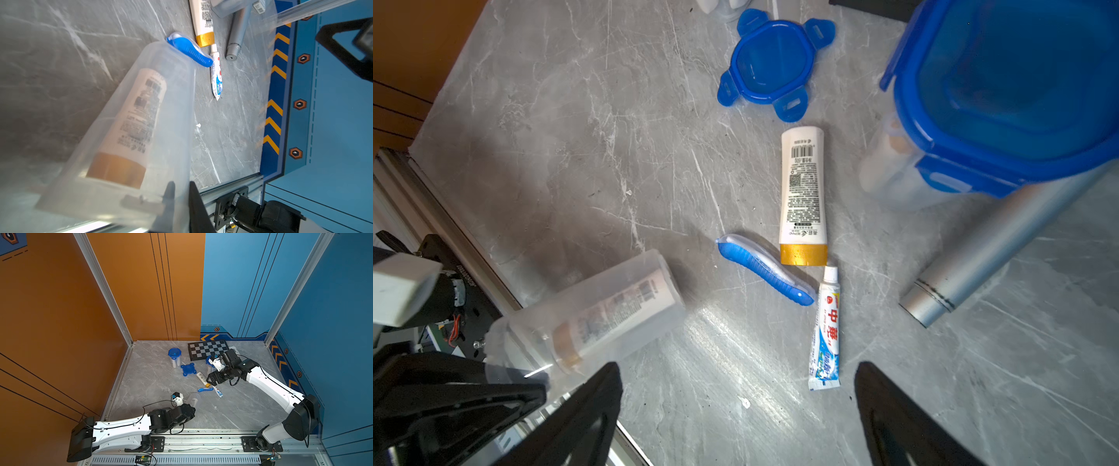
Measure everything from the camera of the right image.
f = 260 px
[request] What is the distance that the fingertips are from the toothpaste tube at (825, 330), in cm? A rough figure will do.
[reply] About 16 cm.
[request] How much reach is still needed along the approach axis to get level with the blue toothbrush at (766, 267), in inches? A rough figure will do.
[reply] That'd be 6 in.
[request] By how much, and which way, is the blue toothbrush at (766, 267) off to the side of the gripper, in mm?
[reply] 25 mm to the right.
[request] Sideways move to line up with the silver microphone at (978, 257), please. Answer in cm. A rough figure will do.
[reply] Maybe 18 cm to the right.
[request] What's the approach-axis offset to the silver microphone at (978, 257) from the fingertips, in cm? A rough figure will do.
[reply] It's 10 cm.
